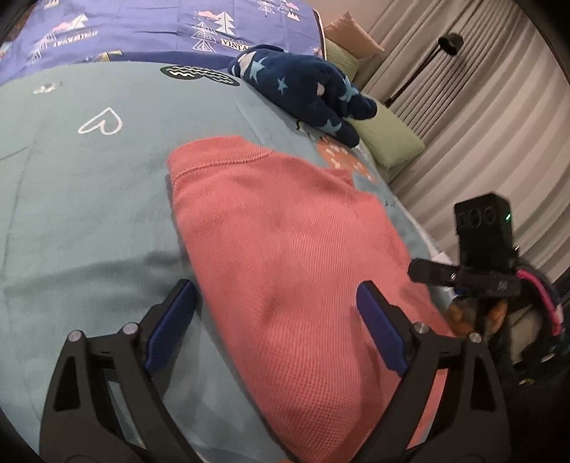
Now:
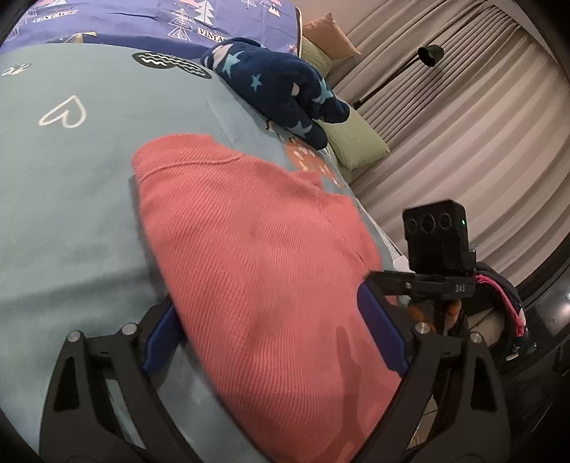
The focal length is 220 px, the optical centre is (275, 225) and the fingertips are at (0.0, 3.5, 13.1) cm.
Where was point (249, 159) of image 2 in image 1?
[278, 156]
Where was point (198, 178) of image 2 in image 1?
[227, 175]
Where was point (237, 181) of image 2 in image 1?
[265, 177]
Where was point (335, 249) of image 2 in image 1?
[362, 243]
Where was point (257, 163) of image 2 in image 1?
[286, 159]
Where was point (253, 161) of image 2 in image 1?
[282, 157]
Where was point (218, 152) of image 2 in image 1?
[248, 151]
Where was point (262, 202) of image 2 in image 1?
[290, 195]
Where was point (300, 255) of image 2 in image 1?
[326, 246]
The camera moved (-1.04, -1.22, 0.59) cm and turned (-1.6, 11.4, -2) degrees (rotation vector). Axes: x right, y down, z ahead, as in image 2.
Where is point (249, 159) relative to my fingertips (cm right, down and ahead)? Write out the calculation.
Same point in image 1: (278, 156)
Lens distortion: too large to triangulate
Estimated depth: about 15.0 cm
Right of the camera = (x - centre x) * depth / focal length = (249 - 275) * 15.0 / 220 = -1.8 cm
Down from the camera = (y - centre y) * depth / focal length = (159 - 225) * 15.0 / 220 = -4.5 cm
Offset = (right, down, depth) - fingertips = (-1.8, -4.5, 15.0) - (0.0, 3.5, 13.1) = (-1.8, -8.0, 1.9) cm
Between the fingers? no
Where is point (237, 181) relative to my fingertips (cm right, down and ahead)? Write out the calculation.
Same point in image 1: (265, 177)
Lens distortion: small
Without the rotation = (265, 177) rotated by (1.6, -11.4, 2) degrees = (222, 168)
Shift in x = 222 - 237 = -15 px
Pixels from centre = 222 - 275 = -53 px
Depth = (focal length * move right - pixels from centre * move ahead) / shift = (220 * (-1.04) - (-53) * 0.59) / (-15) = (-228.8 - (-31.27)) / (-15) = -197.53 / (-15) = 13.2 cm
Right of the camera = (x - centre x) * depth / focal length = (237 - 275) * 13.2 / 220 = -2.3 cm
Down from the camera = (y - centre y) * depth / focal length = (181 - 225) * 13.2 / 220 = -2.6 cm
Offset = (right, down, depth) - fingertips = (-2.3, -2.6, 13.2) - (0.0, 3.5, 13.1) = (-2.3, -6.1, 0.1) cm
Between the fingers? no
